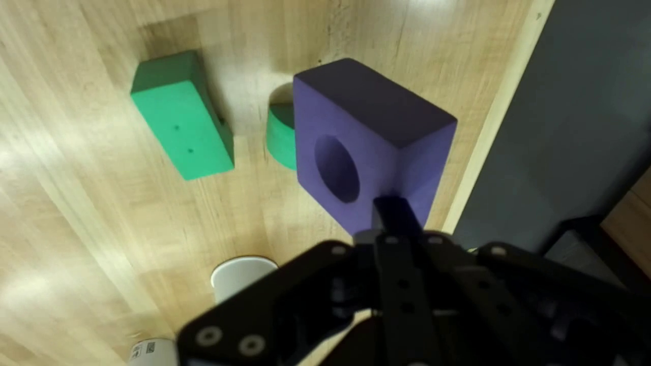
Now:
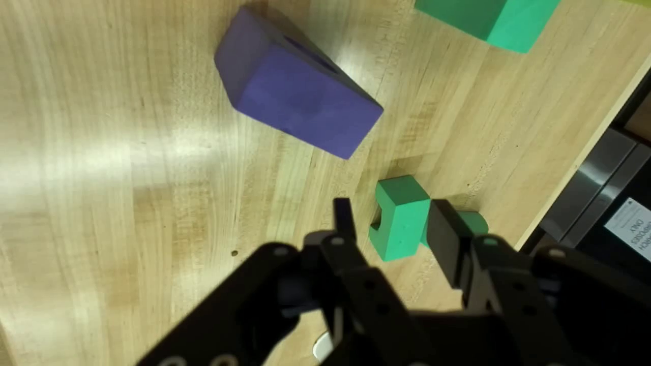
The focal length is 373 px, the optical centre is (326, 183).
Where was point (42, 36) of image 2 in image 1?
out of view
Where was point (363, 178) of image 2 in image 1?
[110, 61]
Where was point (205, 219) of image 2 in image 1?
out of view
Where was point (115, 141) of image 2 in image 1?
out of view
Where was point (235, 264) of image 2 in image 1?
[6, 191]
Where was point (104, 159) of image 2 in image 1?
out of view
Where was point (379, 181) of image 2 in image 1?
[140, 63]
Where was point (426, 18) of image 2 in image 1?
out of view
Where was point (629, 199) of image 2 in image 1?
out of view
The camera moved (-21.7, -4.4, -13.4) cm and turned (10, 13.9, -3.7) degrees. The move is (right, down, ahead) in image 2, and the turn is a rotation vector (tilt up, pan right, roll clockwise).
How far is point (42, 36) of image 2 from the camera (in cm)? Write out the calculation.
Match in image 1: out of view, so can't triangulate
Estimated depth ≈ 19.5 cm
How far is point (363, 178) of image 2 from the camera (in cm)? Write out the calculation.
Match in image 1: (110, 61)
Lens distortion: small
Without the rotation = (110, 61) rotated by (-10, -13.9, 3.7) degrees = (-10, 95)
Disparity in x = -10 - 363 = -373 px
Pixels from centre = -10 - 326 = -336 px
Depth = (focal length · move right - pixels from centre · move ahead) / disparity = (373 · (-21.7) - (-336) · (-13.4)) / (-373) = (-8094.1 - 4502.4) / (-373) = -12596.5 / (-373) = 33.8 cm
